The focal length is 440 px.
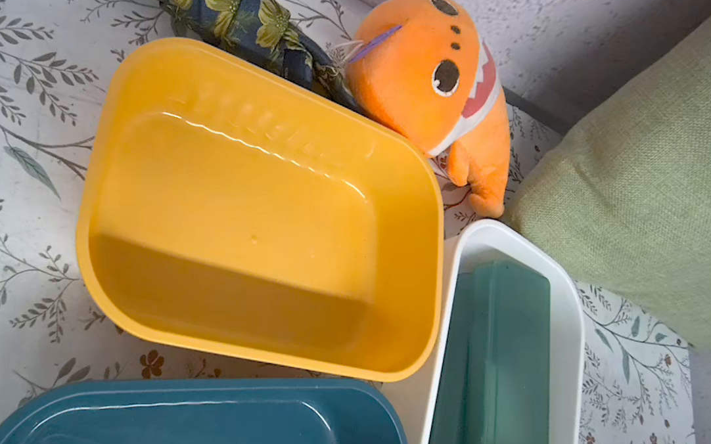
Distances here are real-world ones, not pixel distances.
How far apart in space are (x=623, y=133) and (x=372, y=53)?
9.59 inches

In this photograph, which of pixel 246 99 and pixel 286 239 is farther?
pixel 286 239

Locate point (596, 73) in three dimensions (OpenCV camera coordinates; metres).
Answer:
(0.256, -0.151, 0.576)

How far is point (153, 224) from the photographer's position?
26.3 centimetres

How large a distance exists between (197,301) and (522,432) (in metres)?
0.26

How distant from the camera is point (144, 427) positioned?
9.20 inches

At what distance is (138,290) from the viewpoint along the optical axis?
24.8 cm

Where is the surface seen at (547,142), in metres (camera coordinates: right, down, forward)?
(0.210, -0.082, 0.580)

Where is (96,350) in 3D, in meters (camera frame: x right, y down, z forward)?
(-0.154, 0.071, 0.232)

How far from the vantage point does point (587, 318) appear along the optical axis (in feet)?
1.75

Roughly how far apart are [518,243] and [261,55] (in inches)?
9.81

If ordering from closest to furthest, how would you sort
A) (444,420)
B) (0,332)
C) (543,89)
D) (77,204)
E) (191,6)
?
(0,332), (77,204), (191,6), (444,420), (543,89)

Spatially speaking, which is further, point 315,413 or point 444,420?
point 444,420

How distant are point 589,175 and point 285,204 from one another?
28.3 cm

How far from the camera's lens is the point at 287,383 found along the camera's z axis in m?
0.24

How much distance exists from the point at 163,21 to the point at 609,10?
42.0 centimetres

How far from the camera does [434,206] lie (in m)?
0.34

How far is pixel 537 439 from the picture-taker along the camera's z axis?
1.198ft

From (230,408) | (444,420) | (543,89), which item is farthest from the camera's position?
(543,89)

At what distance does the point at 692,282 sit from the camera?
46.9 cm

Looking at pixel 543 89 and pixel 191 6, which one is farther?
pixel 543 89

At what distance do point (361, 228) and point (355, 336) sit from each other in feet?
0.27

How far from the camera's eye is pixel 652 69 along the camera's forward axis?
44.5 centimetres
